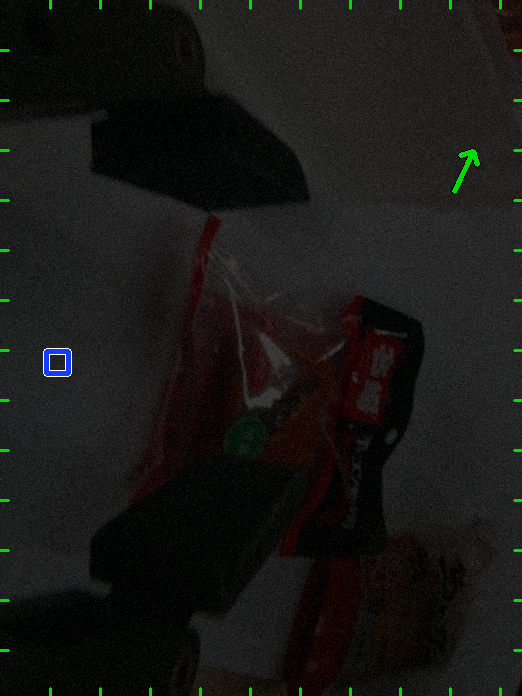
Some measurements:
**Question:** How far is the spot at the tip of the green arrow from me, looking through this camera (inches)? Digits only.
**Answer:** 5

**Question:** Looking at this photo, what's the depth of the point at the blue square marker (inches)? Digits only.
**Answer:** 6

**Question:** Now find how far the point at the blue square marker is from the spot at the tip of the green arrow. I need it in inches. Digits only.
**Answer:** 6

